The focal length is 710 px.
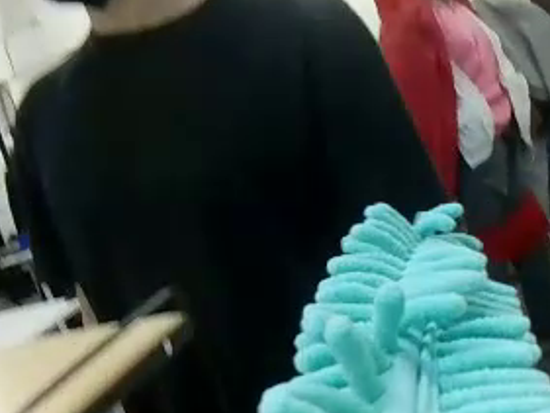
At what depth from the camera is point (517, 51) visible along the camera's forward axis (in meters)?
2.96

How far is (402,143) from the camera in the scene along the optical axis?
66.0 cm

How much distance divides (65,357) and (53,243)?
0.39 meters

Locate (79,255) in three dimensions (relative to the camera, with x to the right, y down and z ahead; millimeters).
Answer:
(-214, 48, 749)

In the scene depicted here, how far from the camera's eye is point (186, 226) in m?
0.67

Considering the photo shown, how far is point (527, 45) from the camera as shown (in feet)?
9.69

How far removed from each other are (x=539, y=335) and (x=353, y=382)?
2524mm

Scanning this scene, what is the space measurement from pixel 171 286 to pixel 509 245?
1868 mm

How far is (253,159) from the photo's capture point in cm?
64.7

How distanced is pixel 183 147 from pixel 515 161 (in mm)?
1931

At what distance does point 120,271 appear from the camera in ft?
2.33

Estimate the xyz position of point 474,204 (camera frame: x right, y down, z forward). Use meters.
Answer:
(0.668, -0.015, 2.306)

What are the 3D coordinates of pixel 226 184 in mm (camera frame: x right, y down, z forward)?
(-45, -20, 650)

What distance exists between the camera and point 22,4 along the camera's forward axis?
22.052 ft

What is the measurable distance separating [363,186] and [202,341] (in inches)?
8.61

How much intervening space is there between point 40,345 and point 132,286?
0.21 metres

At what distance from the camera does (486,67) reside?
225.2 cm

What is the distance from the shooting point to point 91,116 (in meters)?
0.70
